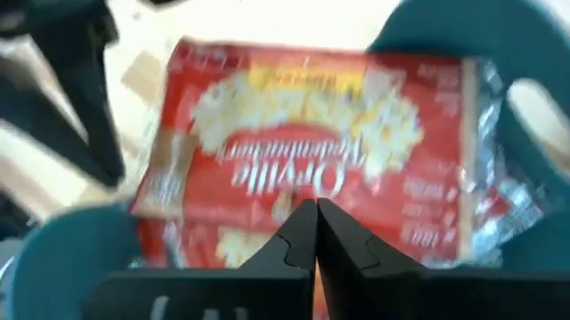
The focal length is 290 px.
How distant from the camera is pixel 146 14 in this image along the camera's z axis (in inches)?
8.85

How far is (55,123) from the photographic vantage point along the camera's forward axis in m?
0.108

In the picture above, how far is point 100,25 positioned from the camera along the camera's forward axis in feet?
0.379

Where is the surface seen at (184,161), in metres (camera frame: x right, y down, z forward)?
(-0.045, 0.000, 0.129)

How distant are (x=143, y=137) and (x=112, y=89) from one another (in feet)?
0.155

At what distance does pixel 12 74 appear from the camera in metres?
0.100

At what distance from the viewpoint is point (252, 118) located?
0.425 feet

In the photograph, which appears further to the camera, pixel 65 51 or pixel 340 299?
pixel 65 51

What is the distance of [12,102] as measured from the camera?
98mm

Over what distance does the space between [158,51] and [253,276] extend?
0.750ft

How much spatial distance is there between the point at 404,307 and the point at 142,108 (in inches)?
8.73

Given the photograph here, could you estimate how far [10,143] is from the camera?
24.0cm

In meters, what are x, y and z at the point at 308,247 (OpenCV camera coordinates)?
(0.006, 0.020, 0.067)

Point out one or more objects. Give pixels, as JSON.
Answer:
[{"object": "top bag", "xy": [321, 143]}]

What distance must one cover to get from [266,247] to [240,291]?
3.4cm

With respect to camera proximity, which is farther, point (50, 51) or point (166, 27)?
point (166, 27)

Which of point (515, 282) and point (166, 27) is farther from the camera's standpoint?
point (166, 27)

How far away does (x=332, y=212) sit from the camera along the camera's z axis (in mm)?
89
